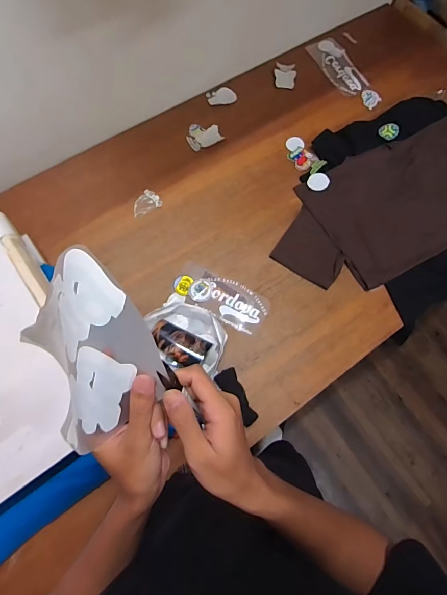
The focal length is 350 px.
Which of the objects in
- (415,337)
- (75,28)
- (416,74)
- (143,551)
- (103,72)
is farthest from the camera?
(415,337)

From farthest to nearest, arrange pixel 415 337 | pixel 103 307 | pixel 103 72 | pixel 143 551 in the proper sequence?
pixel 415 337 → pixel 103 72 → pixel 143 551 → pixel 103 307

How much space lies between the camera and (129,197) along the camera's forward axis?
3.132ft

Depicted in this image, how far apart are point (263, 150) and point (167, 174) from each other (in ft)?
0.956

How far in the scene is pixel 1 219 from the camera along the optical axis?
2.374ft

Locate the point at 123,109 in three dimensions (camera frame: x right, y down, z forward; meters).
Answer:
(-0.284, -0.533, 0.981)

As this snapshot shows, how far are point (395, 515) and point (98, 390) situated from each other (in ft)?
5.211

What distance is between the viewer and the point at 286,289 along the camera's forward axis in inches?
34.66

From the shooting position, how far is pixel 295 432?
5.042 feet

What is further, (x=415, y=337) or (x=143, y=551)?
(x=415, y=337)

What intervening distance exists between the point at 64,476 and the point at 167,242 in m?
0.566

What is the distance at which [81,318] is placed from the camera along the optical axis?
0.261 meters

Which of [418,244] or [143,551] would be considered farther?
[418,244]

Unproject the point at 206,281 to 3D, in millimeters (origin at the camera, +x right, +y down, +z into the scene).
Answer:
(-42, -40, 880)

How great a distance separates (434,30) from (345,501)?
1.814m

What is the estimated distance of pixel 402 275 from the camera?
2.977 ft

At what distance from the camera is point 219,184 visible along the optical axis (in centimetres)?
98.1

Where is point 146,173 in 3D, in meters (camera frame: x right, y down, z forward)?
(-0.220, -0.352, 0.986)

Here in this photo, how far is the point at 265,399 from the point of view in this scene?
31.44 inches

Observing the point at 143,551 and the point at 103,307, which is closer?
the point at 103,307

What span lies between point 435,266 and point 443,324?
94.9 cm

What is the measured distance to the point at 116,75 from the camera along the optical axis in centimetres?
91.6

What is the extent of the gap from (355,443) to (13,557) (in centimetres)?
132.5
